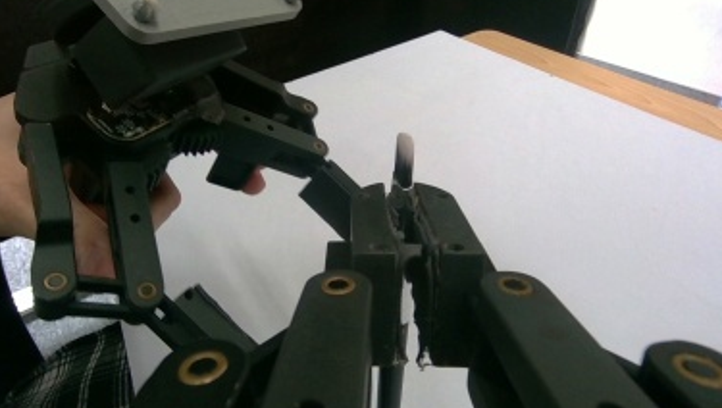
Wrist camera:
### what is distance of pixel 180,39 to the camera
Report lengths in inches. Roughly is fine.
~5 inches

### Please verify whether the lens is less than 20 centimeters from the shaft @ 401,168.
yes

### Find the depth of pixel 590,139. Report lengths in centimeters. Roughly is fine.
~39 centimeters

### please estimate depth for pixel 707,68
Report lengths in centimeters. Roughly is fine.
~142 centimeters

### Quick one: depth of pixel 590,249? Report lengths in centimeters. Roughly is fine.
~30 centimeters

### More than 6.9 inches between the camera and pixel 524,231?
yes

